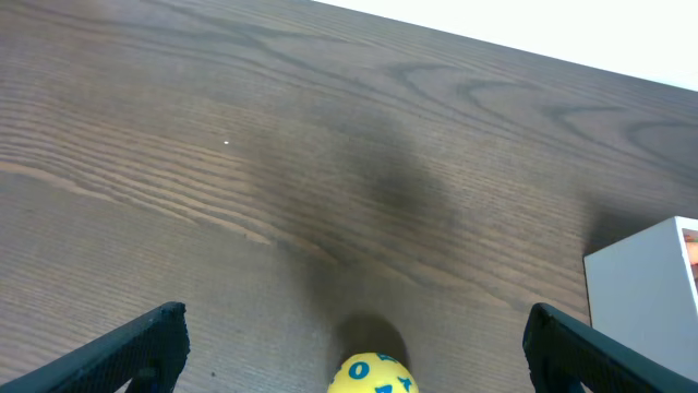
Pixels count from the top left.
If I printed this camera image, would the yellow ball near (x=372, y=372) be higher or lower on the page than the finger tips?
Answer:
The yellow ball near (x=372, y=372) is lower in the camera image.
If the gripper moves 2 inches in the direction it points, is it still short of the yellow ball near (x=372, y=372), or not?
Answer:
yes
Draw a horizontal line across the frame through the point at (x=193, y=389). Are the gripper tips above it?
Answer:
Yes.
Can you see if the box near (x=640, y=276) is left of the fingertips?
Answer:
no
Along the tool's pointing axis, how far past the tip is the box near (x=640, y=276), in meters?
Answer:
That'd be 0.151 meters.
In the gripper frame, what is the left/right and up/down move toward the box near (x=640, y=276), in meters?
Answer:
To line the gripper up with the box near (x=640, y=276) in its own frame, it should move 0.228 meters to the right and 0.106 meters down.
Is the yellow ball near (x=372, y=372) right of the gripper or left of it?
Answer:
Right, no doubt.
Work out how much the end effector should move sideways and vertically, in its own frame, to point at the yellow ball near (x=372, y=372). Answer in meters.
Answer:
Shift 0.013 meters to the right and 0.136 meters down.
